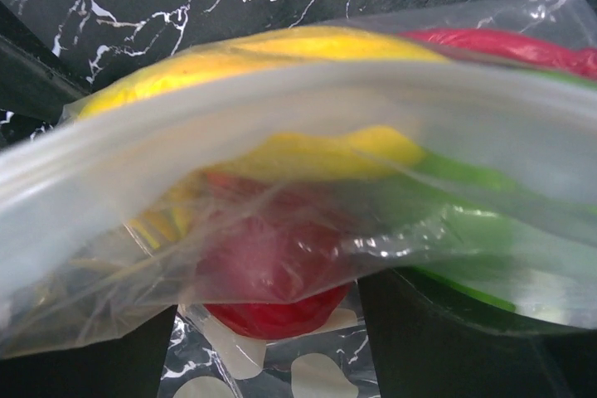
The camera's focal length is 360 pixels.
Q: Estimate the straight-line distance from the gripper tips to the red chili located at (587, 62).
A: 14 cm
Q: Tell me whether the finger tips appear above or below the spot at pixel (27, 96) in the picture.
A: below
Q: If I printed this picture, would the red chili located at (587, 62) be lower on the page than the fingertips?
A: no
